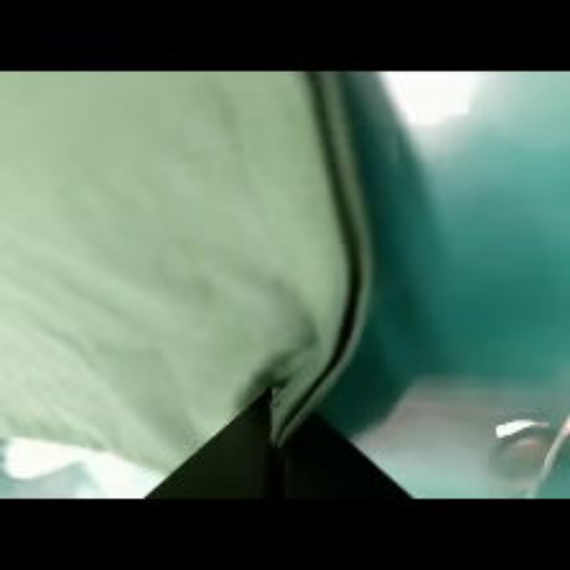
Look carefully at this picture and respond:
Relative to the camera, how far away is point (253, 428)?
0.450 feet

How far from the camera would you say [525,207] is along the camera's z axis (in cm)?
10.7

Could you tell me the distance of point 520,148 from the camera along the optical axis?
0.102 meters

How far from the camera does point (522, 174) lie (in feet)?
0.342

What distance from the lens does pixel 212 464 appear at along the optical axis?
0.118 meters

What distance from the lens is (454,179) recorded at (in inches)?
4.36

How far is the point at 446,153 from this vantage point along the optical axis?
0.109 metres
